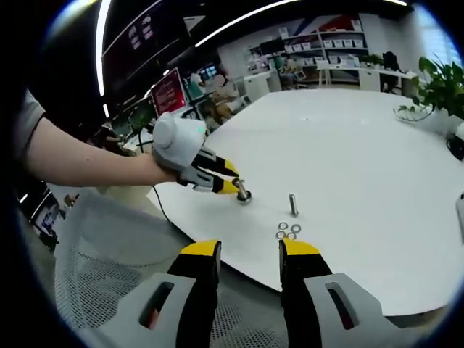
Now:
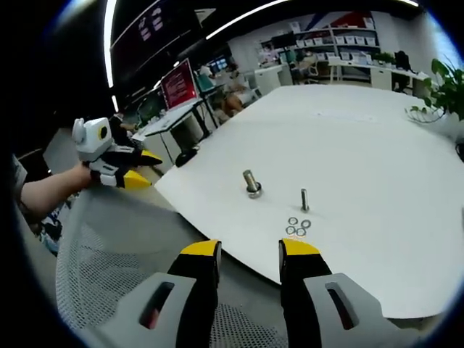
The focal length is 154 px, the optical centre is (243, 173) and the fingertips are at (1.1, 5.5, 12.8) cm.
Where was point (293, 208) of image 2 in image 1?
[282, 213]
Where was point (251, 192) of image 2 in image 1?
[242, 200]
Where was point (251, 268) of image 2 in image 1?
[246, 275]
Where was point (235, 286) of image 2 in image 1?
[231, 292]
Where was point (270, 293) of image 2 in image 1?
[265, 299]
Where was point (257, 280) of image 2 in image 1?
[252, 287]
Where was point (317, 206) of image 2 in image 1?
[307, 210]
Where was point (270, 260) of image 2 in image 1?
[263, 266]
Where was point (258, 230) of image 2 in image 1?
[249, 237]
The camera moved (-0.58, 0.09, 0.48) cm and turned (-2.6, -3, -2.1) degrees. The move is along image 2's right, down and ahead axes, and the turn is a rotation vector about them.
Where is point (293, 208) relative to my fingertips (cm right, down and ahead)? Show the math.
Same point in image 1: (282, 213)
Lens distortion: small
With the camera's turn undone = (282, 213) rotated by (2.6, 3, 2.1) degrees = (289, 208)
Parallax in x = 289 - 293 = -4 px, too small to triangulate
Depth: about 29.2 cm
Right of the camera: about 10.0 cm
Down from the camera: about 7.0 cm
From the fingertips = (right, down, depth) - fingertips = (10.0, 7.0, 29.2) - (1.1, 5.5, 12.8) = (8.9, 1.5, 16.4) cm
Would the fingertips close on that exact spot? no
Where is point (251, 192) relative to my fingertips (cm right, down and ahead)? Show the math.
Same point in image 1: (242, 200)
Lens distortion: small
With the camera's turn undone = (242, 200) rotated by (2.6, 3, 2.1) degrees = (249, 193)
Parallax in x = 249 - 251 = -2 px, too small to triangulate
Depth: about 34.3 cm
Right of the camera = (x - centre x) * depth / focal length = (251 - 243) * 34.3 / 154 = 1.8 cm
Down from the camera = (y - centre y) * depth / focal length = (192 - 173) * 34.3 / 154 = 4.2 cm
From the fingertips = (right, down, depth) - fingertips = (1.8, 4.2, 34.3) - (1.1, 5.5, 12.8) = (0.7, -1.3, 21.5) cm
Would the fingertips close on that exact spot? no
